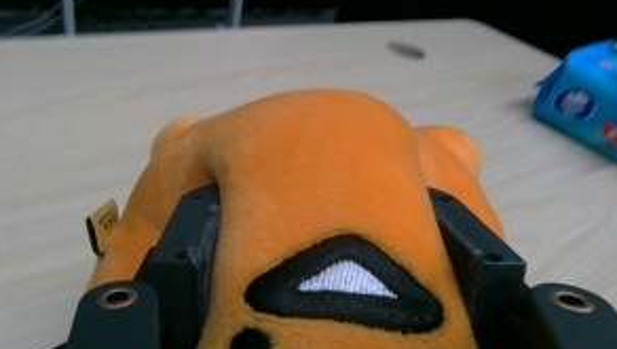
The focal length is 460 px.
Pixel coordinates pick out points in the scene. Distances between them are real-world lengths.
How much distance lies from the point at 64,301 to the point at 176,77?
23.9 centimetres

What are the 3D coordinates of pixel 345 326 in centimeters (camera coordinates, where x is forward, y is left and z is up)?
(7.0, -0.6, -2.3)

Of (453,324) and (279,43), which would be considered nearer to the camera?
(453,324)

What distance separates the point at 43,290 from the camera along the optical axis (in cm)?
19.8

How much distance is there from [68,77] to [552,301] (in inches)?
14.67

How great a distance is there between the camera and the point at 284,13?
2663 mm

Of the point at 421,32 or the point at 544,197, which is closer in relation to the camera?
the point at 544,197

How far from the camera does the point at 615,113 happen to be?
0.429 metres

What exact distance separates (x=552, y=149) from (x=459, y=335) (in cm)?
42.0

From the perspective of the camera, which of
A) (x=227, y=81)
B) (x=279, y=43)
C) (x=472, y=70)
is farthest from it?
(x=472, y=70)

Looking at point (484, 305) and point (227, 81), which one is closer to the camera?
point (484, 305)

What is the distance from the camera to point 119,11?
2.223m

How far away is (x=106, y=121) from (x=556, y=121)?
1.353 feet

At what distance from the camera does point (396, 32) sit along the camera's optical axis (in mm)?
624

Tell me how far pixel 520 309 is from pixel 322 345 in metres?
0.033

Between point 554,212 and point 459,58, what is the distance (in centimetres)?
29.7

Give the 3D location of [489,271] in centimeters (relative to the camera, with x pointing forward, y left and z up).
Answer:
(7.4, -2.8, -1.5)

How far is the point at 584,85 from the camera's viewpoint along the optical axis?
443 millimetres

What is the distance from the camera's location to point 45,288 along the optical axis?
19.9cm

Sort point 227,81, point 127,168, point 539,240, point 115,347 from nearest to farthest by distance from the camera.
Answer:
point 115,347 < point 127,168 < point 539,240 < point 227,81

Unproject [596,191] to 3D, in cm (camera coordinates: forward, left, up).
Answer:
(39.3, -23.6, -1.4)

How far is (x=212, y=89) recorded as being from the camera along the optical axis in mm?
386

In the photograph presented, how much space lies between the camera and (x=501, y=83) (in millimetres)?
549
